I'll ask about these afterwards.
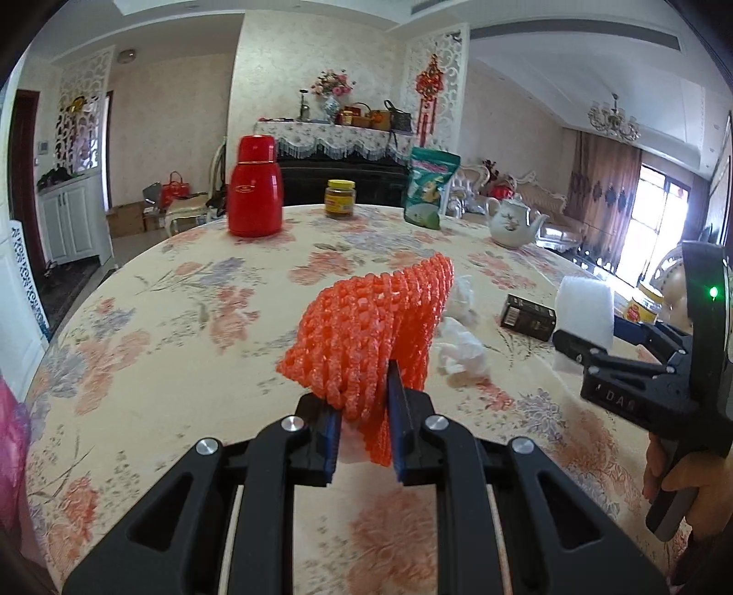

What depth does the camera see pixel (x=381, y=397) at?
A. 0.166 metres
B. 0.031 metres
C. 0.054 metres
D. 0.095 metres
D
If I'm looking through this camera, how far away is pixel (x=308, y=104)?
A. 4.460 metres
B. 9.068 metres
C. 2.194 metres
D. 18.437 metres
C
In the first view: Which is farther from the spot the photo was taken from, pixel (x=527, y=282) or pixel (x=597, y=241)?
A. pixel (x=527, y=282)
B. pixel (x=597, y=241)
B
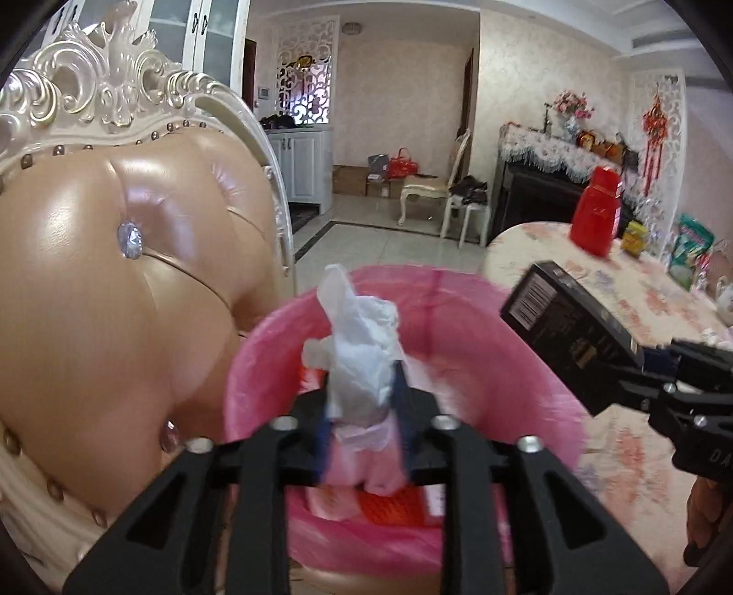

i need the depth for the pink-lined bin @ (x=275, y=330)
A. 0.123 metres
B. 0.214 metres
B
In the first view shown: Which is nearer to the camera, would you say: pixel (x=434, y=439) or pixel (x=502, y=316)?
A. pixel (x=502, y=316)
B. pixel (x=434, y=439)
B
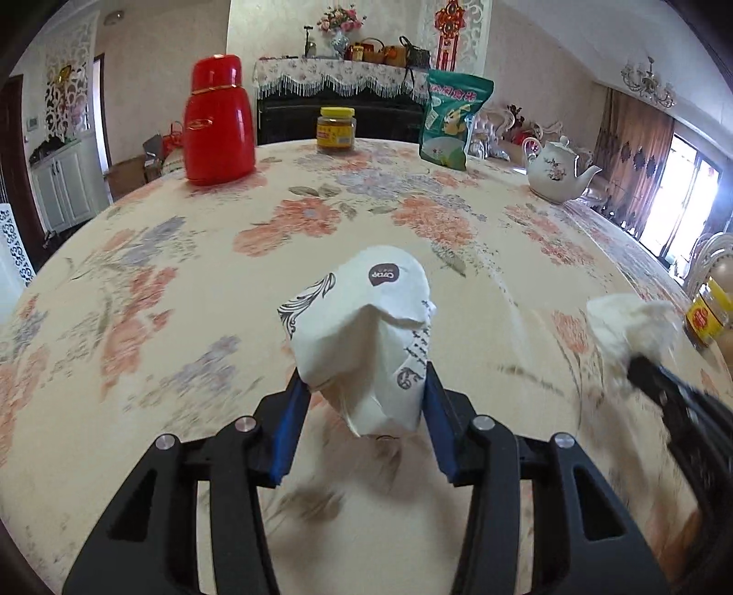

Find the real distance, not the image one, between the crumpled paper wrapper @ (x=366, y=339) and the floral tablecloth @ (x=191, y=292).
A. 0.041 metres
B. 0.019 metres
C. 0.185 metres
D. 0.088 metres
C
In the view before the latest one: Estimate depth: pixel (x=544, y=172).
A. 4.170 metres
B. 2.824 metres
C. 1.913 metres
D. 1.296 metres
C
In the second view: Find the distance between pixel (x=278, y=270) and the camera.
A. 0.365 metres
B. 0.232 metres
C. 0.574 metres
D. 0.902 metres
A
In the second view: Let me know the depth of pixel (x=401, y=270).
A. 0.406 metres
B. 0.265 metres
B
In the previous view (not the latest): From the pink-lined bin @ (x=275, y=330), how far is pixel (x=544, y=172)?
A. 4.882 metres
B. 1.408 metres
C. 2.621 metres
C
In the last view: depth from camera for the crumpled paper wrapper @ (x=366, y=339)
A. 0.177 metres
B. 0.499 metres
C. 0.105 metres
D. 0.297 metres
C
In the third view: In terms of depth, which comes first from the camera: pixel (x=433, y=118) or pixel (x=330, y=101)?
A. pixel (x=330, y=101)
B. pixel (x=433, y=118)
B
